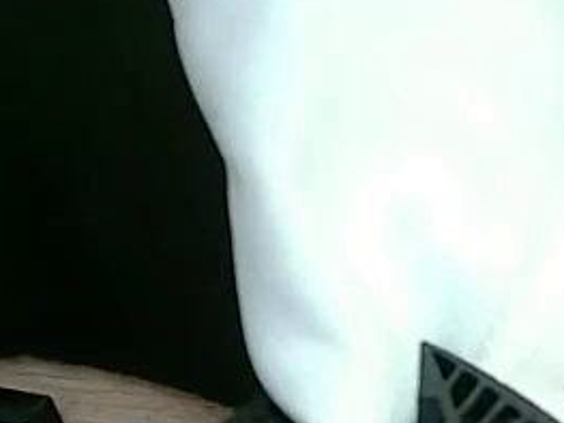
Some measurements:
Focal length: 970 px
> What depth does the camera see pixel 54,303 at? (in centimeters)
About 21.4 centimeters.
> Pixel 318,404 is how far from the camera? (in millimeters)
The camera is 118 millimeters from pixel 318,404.
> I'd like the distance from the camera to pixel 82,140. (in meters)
That's 0.202 meters.
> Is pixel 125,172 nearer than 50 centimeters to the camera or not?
Yes
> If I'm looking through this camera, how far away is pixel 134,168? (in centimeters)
20.3 centimeters from the camera.
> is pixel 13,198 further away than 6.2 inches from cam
Yes
